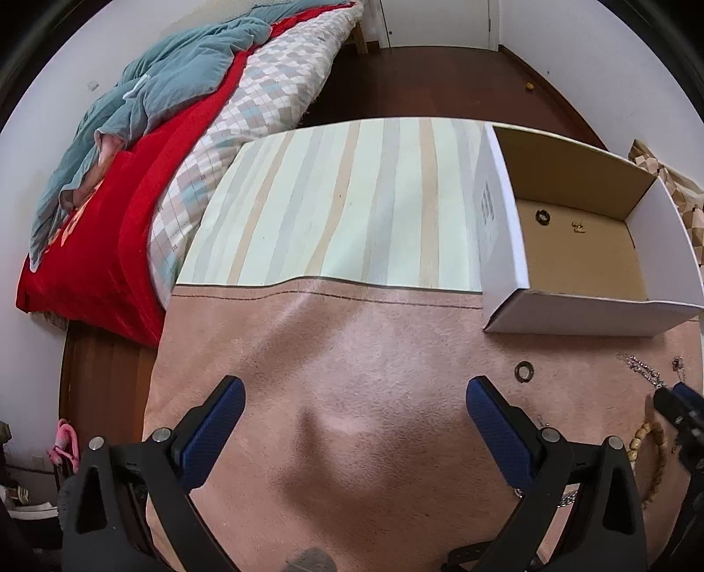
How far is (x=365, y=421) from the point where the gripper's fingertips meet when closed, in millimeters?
48

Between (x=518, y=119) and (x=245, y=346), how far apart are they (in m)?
1.348

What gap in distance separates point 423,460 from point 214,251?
0.804 feet

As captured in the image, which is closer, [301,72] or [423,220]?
[423,220]

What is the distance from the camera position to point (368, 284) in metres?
0.185

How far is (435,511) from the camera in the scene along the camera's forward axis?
123 millimetres

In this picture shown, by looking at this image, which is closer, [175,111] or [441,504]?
[441,504]

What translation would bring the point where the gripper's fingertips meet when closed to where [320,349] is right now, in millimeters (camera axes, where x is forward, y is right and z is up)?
(45, -22, 1)

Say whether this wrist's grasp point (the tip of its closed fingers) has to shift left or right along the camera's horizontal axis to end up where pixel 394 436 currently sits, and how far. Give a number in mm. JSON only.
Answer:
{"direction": "right", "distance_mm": 25}

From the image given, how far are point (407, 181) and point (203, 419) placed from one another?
22.1 centimetres

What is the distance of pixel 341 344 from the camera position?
17.5 centimetres

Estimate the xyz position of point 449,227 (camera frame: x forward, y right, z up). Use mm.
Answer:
(191, 72, 54)

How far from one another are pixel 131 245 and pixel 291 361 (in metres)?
0.221

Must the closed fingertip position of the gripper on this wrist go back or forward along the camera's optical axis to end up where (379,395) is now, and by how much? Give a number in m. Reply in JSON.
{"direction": "forward", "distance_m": 0.028}

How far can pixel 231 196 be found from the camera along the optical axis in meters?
0.257

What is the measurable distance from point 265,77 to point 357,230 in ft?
1.437

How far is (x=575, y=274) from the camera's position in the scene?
0.510ft

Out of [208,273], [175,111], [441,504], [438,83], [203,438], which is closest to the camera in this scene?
[203,438]

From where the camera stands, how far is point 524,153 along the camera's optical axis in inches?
5.67

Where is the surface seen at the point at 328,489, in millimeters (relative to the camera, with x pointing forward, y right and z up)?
(141, -16, -122)

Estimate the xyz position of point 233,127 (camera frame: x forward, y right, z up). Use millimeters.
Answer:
(295, -169, 240)

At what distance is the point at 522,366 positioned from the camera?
0.145m

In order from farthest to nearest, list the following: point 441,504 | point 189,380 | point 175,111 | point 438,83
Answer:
point 438,83 > point 175,111 > point 189,380 > point 441,504

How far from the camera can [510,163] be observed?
6.16 inches

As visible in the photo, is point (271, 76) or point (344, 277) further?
point (271, 76)

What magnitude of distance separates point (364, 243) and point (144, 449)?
0.592ft

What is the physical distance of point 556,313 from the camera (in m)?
0.110
